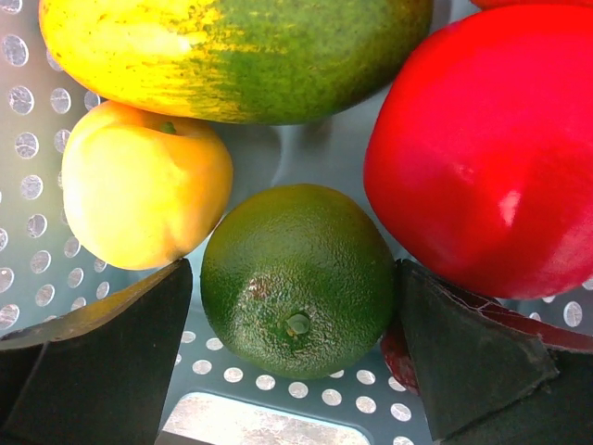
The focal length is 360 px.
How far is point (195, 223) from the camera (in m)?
0.134
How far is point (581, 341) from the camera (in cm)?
6.8
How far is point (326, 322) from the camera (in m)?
0.115
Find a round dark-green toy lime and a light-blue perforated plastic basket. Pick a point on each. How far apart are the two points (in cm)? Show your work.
Round dark-green toy lime: at (298, 279), depth ≈ 11.3 cm
Light-blue perforated plastic basket: at (37, 111), depth ≈ 13.0 cm
Difference across the image ≈ 11.1 cm
Depth difference = 13.0 - 11.3 = 1.7 cm
Straight-line distance = sqrt(difference across the image^2 + depth difference^2) = sqrt(11.1^2 + 1.7^2) = 11.2 cm
